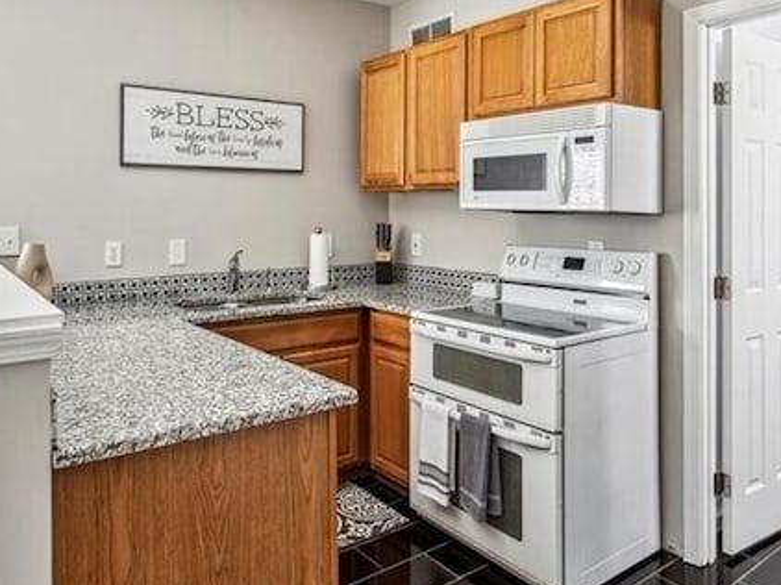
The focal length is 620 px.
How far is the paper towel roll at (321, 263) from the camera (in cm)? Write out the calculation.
Opposite edges: (320, 227), (319, 290)
Physical span ≈ 35.6 cm
Span in pixels = √((320 − 319)² + (290 − 227)²) = 63 px
Depth = focal length × physical span ÷ span in pixels = 620 × 35.6 ÷ 63 = 350.3 cm
